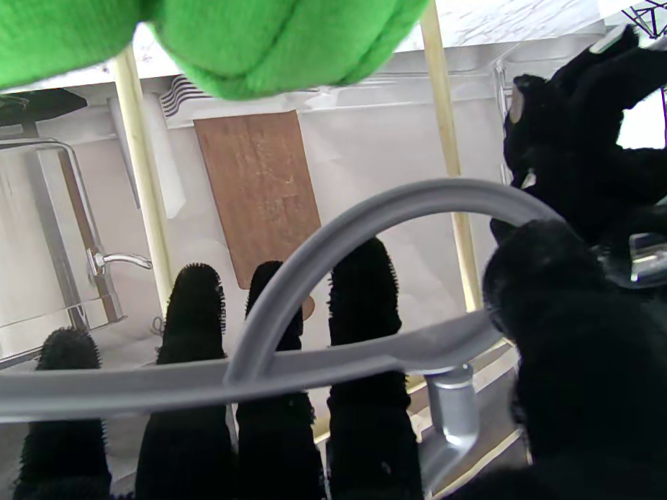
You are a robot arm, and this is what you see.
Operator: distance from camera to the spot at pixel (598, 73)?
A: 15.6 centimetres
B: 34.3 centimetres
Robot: A: 15.6 centimetres
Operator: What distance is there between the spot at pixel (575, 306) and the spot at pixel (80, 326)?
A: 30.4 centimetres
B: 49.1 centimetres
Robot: B: 49.1 centimetres
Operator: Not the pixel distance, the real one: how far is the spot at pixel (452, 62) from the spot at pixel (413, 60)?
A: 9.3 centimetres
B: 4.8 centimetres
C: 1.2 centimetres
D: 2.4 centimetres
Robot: A: 9.3 centimetres
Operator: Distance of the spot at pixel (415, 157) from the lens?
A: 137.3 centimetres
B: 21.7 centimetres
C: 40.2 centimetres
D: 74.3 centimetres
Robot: D: 74.3 centimetres
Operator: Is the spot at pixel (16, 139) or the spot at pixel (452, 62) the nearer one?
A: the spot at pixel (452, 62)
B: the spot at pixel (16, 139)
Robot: B: the spot at pixel (16, 139)
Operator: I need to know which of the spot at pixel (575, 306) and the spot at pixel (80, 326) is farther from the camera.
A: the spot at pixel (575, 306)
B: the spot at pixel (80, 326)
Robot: B: the spot at pixel (80, 326)
